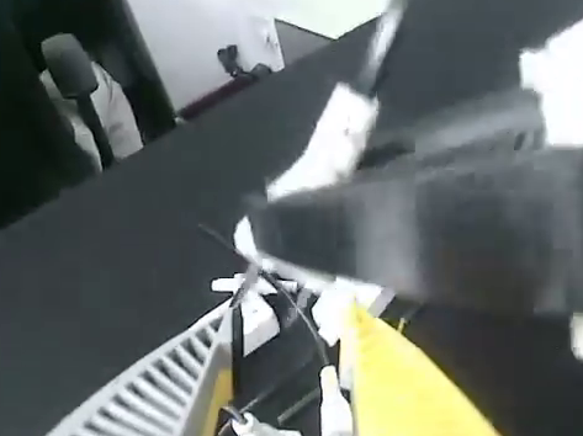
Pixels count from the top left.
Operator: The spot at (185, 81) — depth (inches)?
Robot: 57.2 inches.
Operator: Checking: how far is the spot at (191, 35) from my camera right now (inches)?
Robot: 54.8 inches.
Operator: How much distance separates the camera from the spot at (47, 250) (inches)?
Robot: 17.4 inches.
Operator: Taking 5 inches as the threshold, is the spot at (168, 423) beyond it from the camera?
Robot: No.
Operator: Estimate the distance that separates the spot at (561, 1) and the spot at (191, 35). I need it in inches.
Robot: 41.2 inches.
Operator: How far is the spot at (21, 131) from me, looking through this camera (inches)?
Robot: 28.9 inches.
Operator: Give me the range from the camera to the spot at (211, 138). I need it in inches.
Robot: 19.4 inches.
